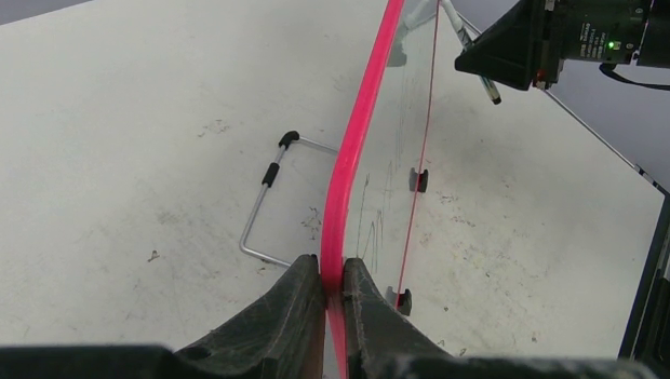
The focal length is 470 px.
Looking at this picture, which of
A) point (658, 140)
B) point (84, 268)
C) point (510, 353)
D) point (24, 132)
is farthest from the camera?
point (658, 140)

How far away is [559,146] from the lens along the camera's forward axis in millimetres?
706

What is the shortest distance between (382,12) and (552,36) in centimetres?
38.5

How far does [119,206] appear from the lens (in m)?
0.404

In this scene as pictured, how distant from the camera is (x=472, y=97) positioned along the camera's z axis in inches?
27.20

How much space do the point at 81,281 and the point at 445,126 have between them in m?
0.464

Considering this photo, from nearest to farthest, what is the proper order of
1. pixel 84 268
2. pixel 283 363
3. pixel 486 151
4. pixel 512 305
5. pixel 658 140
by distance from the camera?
pixel 283 363
pixel 84 268
pixel 512 305
pixel 486 151
pixel 658 140

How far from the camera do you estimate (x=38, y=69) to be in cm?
45.2

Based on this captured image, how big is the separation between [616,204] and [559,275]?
0.688 ft

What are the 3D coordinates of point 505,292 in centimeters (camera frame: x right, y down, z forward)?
(18.9, 11.4, 50.8)

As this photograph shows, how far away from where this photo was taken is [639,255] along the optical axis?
2.071 feet

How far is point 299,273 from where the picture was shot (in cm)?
12.1

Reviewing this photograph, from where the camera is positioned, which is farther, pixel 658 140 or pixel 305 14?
pixel 658 140

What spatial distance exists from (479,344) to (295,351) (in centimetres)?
42.8

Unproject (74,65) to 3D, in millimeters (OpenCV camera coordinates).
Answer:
(-256, -121, 468)

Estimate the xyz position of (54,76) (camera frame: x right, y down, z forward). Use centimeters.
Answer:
(-26.7, -10.8, 45.4)

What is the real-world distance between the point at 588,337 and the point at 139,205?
1.624 feet

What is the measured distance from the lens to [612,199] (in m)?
0.682

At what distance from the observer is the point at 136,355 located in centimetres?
3.4

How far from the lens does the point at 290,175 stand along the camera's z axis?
489 millimetres

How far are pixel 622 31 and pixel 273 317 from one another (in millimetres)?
394

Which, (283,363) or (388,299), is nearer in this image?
(283,363)
